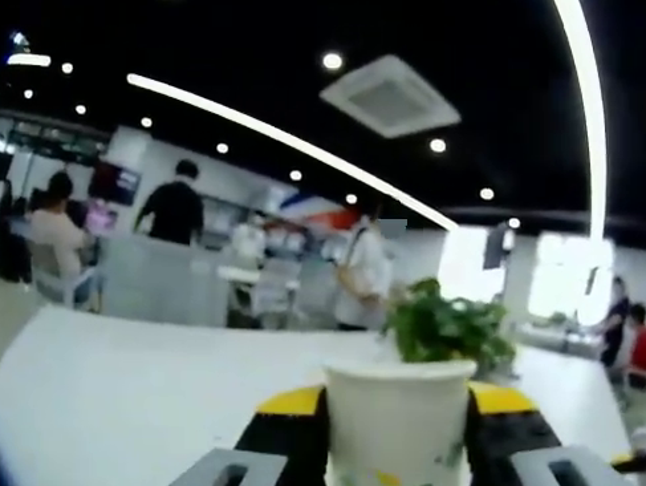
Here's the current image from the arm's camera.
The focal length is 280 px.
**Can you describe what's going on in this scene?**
A gripper with black and yellow parts is at a pale cup above a white table, with a leafy green plant just behind it. In the blurry background, several people are sitting or standing around a large room. Long light strips and round lamps shine from the dark ceiling.

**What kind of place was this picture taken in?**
It looks like a busy indoor office or lab with a black ceiling and bright strip lights.

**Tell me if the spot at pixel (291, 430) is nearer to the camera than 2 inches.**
no

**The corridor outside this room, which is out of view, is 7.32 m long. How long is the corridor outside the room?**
7.32 m

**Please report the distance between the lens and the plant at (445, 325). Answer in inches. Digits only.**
23

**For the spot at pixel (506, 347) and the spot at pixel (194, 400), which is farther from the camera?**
spot at pixel (506, 347)

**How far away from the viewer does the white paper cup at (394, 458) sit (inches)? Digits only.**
3

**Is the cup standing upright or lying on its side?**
Standing upright

